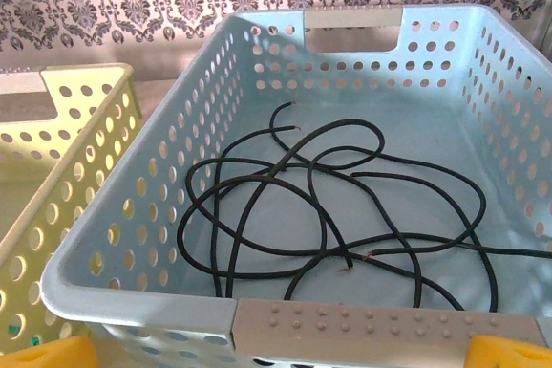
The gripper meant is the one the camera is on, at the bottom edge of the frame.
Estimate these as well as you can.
The arm's lateral step to align the jaws with the yellow basket at [26, 160] is 193mm to the left.
Moving straight along its axis, the tool tip reaches the level of the yellow basket at [26, 160] after 205mm.
